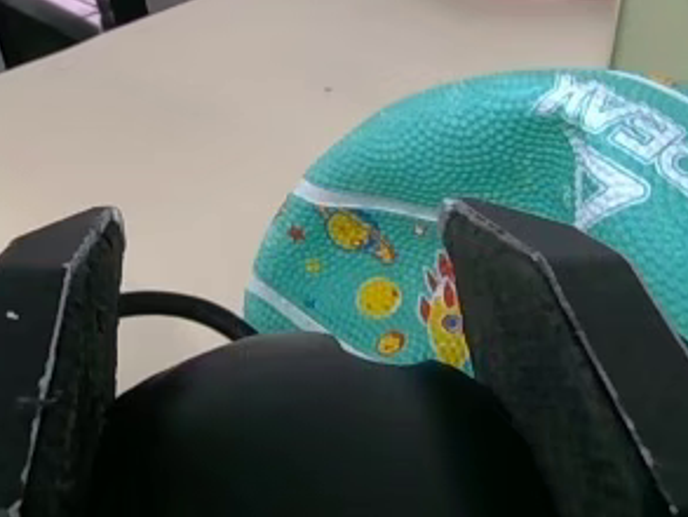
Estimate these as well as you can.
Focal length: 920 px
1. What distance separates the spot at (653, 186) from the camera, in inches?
Approx. 8.1 in
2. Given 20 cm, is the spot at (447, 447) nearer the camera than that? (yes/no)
Yes
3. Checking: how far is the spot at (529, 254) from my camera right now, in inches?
Approx. 3.2 in
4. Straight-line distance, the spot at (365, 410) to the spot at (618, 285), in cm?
Approx. 2.3 cm
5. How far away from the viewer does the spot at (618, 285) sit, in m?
Approx. 0.077 m
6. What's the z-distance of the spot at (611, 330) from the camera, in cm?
Approx. 7.2 cm
